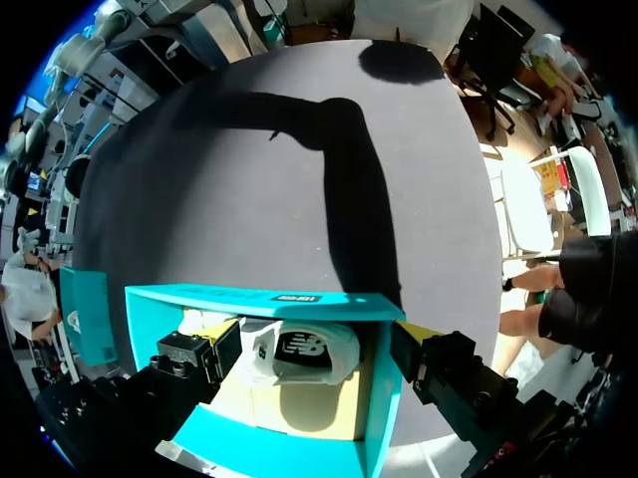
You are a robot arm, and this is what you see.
Does point (173, 228) sit beyond the 30in mark from the camera? (yes/no) Answer: no
Does point (478, 311) or point (209, 269) sit farther from the camera? Answer: point (209, 269)
Does the gap between the lens and point (169, 184) exceed 26in? (yes/no) Answer: no
How far off is point (173, 228) from point (470, 281)? [inches] Roughly is fine. Leave out the unit. Answer: 22
